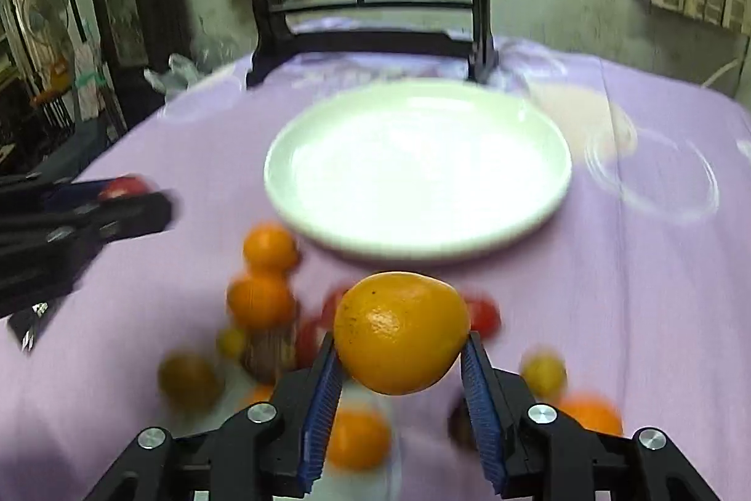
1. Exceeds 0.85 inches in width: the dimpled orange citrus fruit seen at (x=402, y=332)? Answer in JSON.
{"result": true}
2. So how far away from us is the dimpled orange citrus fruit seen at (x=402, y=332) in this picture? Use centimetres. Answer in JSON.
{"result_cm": 10.0}
